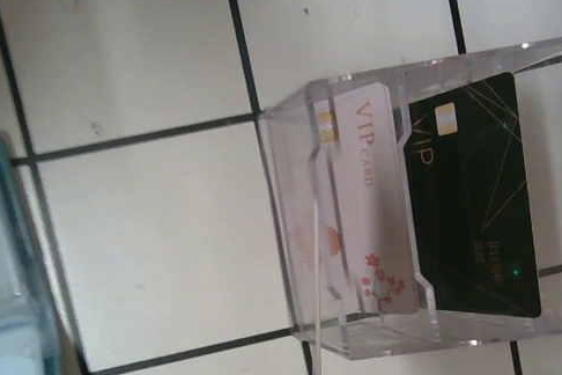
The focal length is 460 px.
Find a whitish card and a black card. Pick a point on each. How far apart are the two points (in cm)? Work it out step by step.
Whitish card: at (362, 207), depth: about 17.7 cm
Black card: at (478, 207), depth: about 17.0 cm
Offset in the image plane: about 4.2 cm
Depth offset = 17.7 - 17.0 = 0.7 cm
Distance = sqrt(offset in the image plane^2 + depth offset^2) = sqrt(4.2^2 + 0.7^2) = 4.3 cm
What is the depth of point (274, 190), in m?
0.208
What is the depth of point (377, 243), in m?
0.176
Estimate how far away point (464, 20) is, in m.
0.212
